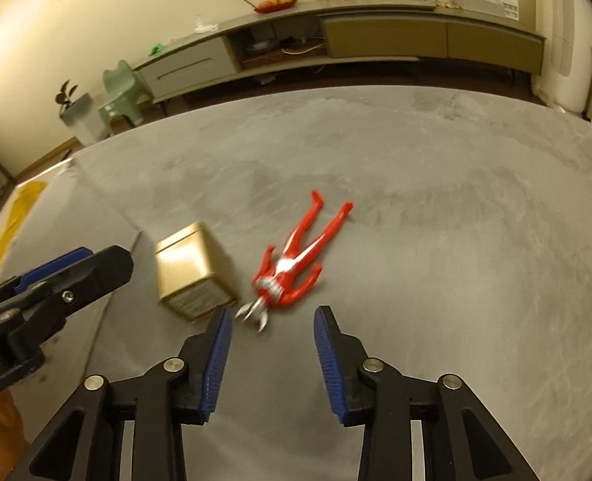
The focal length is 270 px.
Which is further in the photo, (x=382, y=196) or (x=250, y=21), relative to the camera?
(x=250, y=21)

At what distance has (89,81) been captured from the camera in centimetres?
151.0

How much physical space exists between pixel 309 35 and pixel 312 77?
27.4 centimetres

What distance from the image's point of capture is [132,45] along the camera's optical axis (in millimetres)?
1297

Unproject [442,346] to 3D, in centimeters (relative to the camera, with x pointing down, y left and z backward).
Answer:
(6.8, -9.7, -14.9)

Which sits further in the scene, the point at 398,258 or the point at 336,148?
the point at 336,148

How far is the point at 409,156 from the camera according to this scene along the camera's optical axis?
0.806ft

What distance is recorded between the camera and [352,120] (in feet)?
0.971

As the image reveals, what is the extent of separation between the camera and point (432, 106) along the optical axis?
285 mm

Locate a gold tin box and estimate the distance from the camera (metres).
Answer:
(190, 276), 0.167 metres

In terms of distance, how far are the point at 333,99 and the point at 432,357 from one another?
1.060 feet

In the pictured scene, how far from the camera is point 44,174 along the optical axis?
204 mm

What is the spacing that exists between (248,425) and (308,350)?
2.60 inches

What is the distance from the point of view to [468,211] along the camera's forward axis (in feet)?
0.648

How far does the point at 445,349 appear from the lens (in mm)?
148

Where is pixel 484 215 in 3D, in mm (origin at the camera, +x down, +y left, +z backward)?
(-21, -161, -191)

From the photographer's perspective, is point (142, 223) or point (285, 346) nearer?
point (285, 346)

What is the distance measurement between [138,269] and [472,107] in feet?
1.461
